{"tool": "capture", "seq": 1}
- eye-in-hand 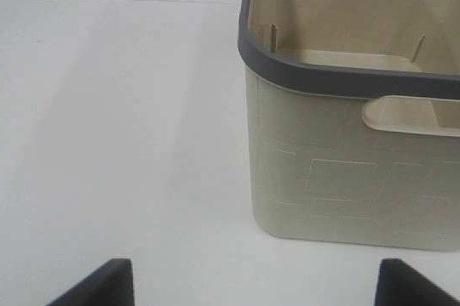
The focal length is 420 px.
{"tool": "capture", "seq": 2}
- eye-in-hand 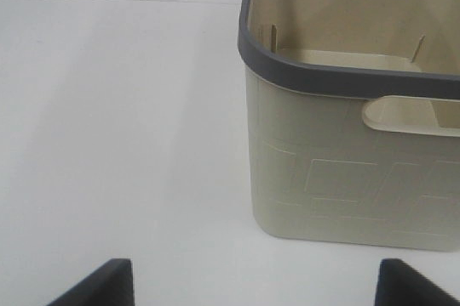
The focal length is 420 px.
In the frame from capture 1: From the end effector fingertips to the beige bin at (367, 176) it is 211 millimetres.
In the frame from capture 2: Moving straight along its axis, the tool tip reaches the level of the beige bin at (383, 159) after 177 millimetres.
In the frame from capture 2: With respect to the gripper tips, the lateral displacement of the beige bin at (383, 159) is 92 millimetres to the right.
